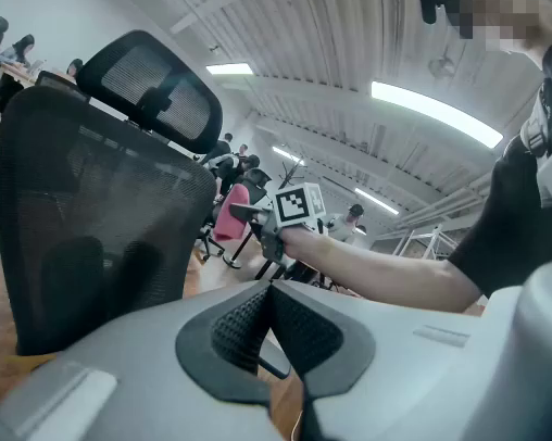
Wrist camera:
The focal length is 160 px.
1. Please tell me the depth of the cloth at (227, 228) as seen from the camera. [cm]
about 36.0cm
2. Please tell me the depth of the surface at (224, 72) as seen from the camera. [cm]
about 195.0cm
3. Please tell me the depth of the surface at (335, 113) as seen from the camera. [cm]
about 242.5cm
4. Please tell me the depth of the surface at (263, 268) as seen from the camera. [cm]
about 212.2cm
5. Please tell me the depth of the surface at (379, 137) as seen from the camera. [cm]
about 229.6cm
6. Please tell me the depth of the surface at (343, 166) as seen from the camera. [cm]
about 388.1cm
